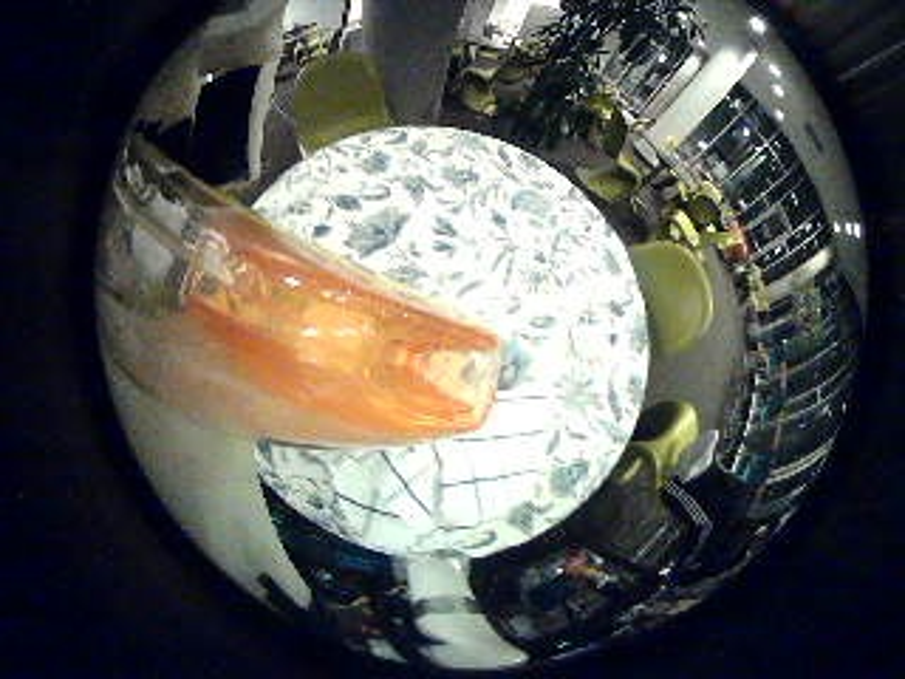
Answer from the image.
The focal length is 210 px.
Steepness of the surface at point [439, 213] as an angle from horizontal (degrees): 0
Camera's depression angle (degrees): 78
